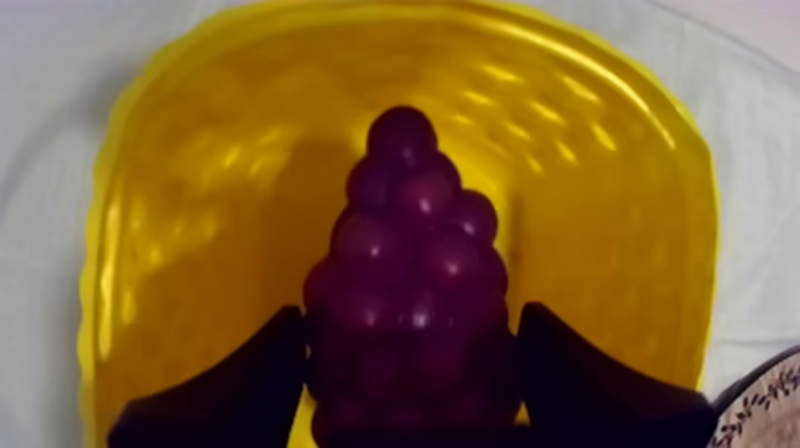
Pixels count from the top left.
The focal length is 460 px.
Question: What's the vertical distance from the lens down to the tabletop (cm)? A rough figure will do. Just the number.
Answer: 23

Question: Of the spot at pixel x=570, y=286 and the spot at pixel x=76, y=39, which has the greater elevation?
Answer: spot at pixel x=570, y=286

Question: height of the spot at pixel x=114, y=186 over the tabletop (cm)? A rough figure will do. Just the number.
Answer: 11

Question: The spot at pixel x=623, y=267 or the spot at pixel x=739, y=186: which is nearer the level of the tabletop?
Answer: spot at pixel x=739, y=186

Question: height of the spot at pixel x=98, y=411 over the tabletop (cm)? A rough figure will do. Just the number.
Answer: 11

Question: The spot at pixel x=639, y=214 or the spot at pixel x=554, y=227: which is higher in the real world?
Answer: spot at pixel x=639, y=214

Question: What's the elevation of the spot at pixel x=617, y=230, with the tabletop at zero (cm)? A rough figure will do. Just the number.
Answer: 6

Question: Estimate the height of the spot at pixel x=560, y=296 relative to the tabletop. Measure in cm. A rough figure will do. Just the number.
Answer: 3

